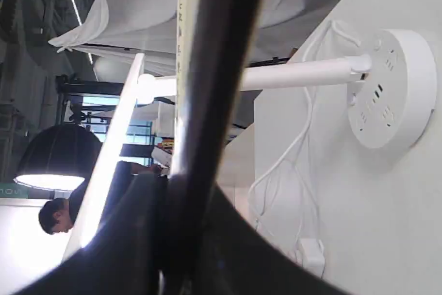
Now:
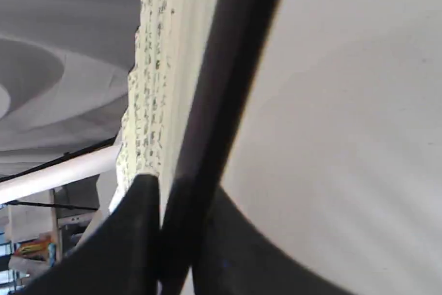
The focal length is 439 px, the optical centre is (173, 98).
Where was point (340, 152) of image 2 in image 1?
out of view
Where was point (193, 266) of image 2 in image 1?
on the gripper
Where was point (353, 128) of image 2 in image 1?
out of view
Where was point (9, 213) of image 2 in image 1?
[158, 110]
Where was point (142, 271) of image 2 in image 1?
on the gripper
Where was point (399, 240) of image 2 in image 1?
out of view
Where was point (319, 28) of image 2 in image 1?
out of view
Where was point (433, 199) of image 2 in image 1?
out of view
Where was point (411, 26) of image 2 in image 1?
out of view
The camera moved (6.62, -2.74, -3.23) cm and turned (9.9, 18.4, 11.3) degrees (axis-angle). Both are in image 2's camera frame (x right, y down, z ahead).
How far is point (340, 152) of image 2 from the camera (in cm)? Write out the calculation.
Match in image 1: out of view, so can't triangulate
Depth by eye ~ 34.1 cm
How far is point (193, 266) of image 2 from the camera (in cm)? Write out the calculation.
Match in image 1: it moves with the camera, so can't triangulate
Depth by eye ~ 10.1 cm
